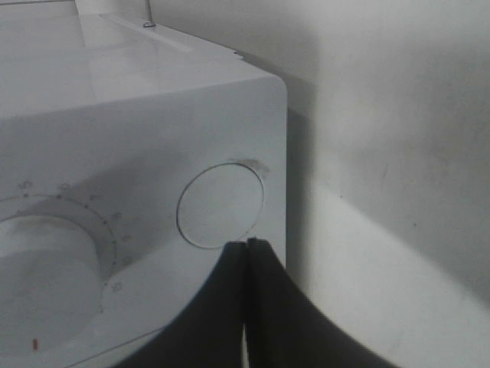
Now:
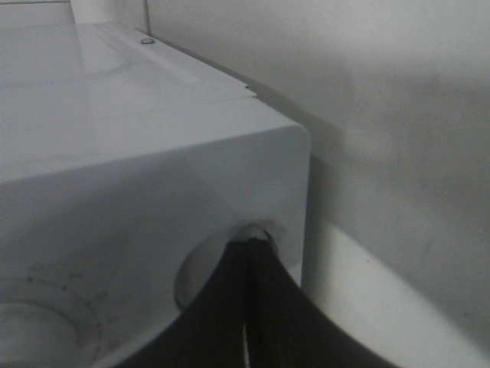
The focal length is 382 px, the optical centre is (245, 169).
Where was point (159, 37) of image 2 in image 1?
[160, 23]
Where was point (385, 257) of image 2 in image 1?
[354, 190]
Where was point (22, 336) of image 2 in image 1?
[55, 236]
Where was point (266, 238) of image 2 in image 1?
[253, 176]
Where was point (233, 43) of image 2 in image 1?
[225, 21]
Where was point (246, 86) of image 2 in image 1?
[234, 52]
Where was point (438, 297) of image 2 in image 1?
[394, 214]
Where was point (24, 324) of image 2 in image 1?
[56, 229]
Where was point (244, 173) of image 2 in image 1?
[231, 116]
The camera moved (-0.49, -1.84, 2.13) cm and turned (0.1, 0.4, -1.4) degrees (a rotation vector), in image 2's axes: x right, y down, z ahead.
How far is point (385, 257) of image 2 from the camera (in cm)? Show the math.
Match in image 1: (354, 190)
Lens distortion: small
Corrected for the turn = (354, 190) rotated by (-0.1, -0.4, 1.4) degrees = (351, 193)
Disparity in y = 193 - 257 = -64 px
Pixels from centre = 193 - 169 = 24 px
Depth = (focal length × move down - pixels from centre × move ahead) / disparity = (382 × (-1.84) - 24 × 2.13) / (-64) = (-702.88 - 51.12) / (-64) = -754 / (-64) = 11.8 cm
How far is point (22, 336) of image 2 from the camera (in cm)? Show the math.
Match in image 1: (55, 236)
Lens distortion: small
Corrected for the turn = (55, 236) rotated by (-0.1, -0.4, 1.4) degrees = (50, 232)
Disparity in y = 232 - 336 = -104 px
Pixels from centre = 232 - 169 = 63 px
Depth = (focal length × move down - pixels from centre × move ahead) / disparity = (382 × (-1.84) - 63 × 2.13) / (-104) = (-702.88 - 134.19) / (-104) = -837.07 / (-104) = 8.0 cm
